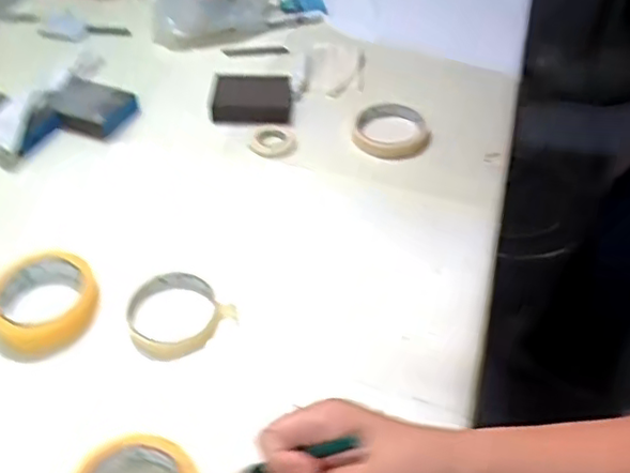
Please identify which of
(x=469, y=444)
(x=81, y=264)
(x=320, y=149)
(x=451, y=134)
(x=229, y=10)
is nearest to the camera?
(x=469, y=444)

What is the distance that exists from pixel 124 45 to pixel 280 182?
1.217ft

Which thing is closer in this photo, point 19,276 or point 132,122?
point 19,276

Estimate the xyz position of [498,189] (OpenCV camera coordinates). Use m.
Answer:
(0.204, -0.052, 0.729)

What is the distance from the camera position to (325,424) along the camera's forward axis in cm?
35.3

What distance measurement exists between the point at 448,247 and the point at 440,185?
97 millimetres

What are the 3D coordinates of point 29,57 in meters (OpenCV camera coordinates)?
(-0.396, -0.249, 0.913)

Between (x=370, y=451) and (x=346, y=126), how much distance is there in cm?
51.6

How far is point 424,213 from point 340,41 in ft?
1.08

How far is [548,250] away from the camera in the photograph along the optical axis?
150.0 cm

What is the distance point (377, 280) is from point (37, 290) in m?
0.33

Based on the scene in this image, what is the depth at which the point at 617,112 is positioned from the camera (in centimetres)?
166.2

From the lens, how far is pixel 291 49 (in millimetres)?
922

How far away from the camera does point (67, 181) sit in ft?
2.54

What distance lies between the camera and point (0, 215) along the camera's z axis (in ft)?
2.42

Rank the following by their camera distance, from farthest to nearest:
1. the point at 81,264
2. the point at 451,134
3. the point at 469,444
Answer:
1. the point at 451,134
2. the point at 81,264
3. the point at 469,444

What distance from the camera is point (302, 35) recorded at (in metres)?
0.91

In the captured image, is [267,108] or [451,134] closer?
[267,108]

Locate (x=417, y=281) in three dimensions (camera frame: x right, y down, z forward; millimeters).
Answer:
(101, 45, 645)

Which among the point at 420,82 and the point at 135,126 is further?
the point at 420,82

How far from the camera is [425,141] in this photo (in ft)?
2.63

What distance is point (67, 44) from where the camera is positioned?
0.94 m

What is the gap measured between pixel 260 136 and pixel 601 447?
0.54m
